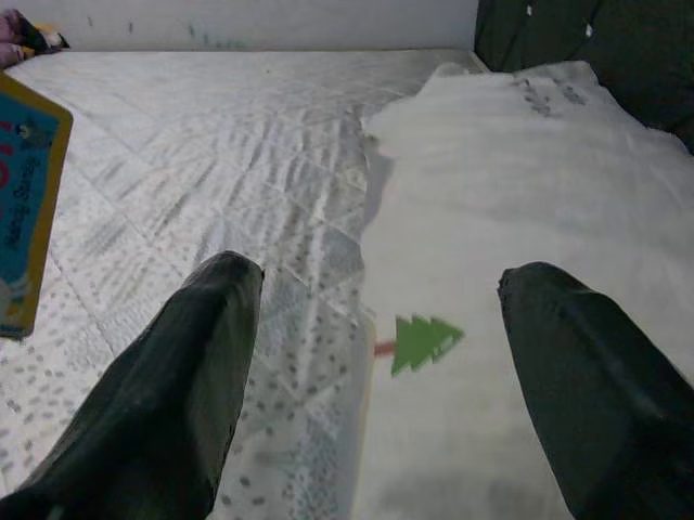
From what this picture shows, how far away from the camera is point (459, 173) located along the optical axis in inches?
14.37

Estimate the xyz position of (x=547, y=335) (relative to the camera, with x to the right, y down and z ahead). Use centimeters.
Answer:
(3.8, 1.5, 8.2)

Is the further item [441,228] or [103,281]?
[103,281]

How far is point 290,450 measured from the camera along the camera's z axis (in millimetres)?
335

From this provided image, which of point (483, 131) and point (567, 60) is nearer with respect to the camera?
point (483, 131)

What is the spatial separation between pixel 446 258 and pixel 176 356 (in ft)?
0.846

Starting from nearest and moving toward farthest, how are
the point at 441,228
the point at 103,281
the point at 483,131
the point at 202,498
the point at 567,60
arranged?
the point at 202,498 < the point at 441,228 < the point at 483,131 < the point at 103,281 < the point at 567,60

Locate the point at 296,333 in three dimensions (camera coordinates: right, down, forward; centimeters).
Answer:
(-4.7, 7.5, 42.9)

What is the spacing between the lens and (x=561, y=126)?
0.375 m

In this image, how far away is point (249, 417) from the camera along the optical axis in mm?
355

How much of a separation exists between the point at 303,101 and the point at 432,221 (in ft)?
2.372

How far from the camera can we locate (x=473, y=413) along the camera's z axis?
226 mm

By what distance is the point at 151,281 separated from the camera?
491mm

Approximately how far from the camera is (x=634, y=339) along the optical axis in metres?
0.068

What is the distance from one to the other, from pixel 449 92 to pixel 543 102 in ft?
0.398

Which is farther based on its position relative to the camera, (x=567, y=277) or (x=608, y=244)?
(x=608, y=244)

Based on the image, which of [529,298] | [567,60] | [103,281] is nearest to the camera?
[529,298]

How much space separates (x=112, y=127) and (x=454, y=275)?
2.706 ft

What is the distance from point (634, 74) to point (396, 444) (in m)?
0.536

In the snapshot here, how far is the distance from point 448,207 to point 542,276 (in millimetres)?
257

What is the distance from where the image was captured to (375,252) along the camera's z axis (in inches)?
14.32

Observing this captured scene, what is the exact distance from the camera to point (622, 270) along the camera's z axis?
24.5 centimetres

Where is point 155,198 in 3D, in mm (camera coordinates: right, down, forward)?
(-273, -82, 639)
